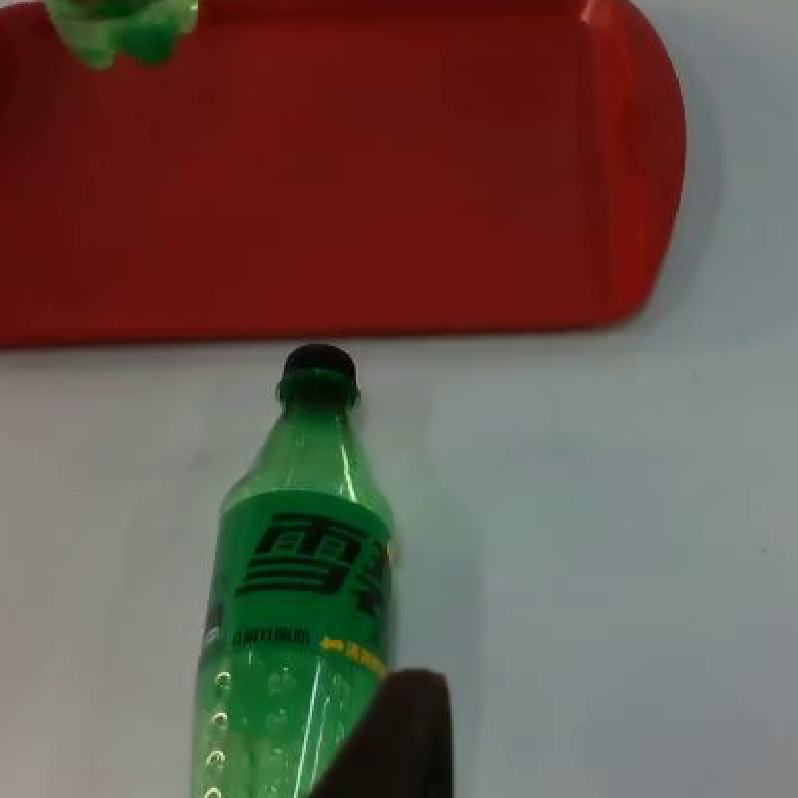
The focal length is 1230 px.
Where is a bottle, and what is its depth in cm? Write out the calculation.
Location: (296, 618)
Endpoints: (209, 601), (385, 617)
Size in pixels = √((385 − 209)² + (617 − 601)²) = 177 px
Real size ≈ 5.6 cm
Distance = focal length × real size / size in pixels = 1230 × 5.6 / 177 = 38.9 cm
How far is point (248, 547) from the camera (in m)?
0.398
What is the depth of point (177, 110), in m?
0.646
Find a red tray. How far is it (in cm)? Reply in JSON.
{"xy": [436, 158], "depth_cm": 61.2}
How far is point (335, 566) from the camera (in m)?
0.396
